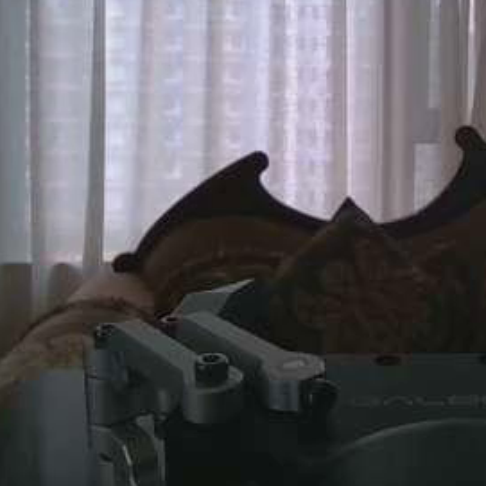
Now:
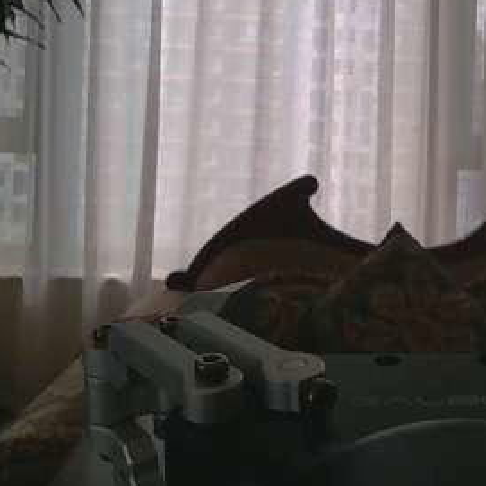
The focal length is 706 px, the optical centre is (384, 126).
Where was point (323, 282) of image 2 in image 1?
[274, 260]
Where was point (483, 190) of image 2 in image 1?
[439, 163]
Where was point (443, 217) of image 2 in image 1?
[400, 191]
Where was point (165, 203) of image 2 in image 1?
[115, 184]
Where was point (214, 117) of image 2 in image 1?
[163, 95]
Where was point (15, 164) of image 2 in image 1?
out of view
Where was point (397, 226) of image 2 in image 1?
[348, 202]
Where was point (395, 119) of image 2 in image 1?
[350, 93]
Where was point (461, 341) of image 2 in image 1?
[414, 316]
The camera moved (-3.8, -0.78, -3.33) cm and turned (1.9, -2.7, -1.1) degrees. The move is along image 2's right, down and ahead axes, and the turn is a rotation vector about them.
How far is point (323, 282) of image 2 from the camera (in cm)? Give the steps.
Match in image 1: (274, 260)
Lens distortion: small
Corrected for the turn = (274, 260) rotated by (-1.9, 2.7, 1.1) degrees = (304, 282)
Shift in x = 304 - 323 = -19 px
Pixels from centre = 304 - 384 = -80 px
Depth = (focal length · move right - pixels from centre · move ahead) / shift = (706 · (-3.8) - (-80) · (-3.33)) / (-19) = (-2682.8 - 266.4) / (-19) = -2949.2 / (-19) = 155.2 cm
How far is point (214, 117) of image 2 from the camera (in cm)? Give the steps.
Match in image 1: (163, 95)
Lens distortion: small
Corrected for the turn = (163, 95) rotated by (-1.9, 2.7, 1.1) degrees = (200, 115)
Shift in x = 200 - 214 = -14 px
Pixels from centre = 200 - 384 = -184 px
Depth = (focal length · move right - pixels from centre · move ahead) / shift = (706 · (-3.8) - (-184) · (-3.33)) / (-14) = (-2682.8 - 612.72) / (-14) = -3295.52 / (-14) = 235.4 cm
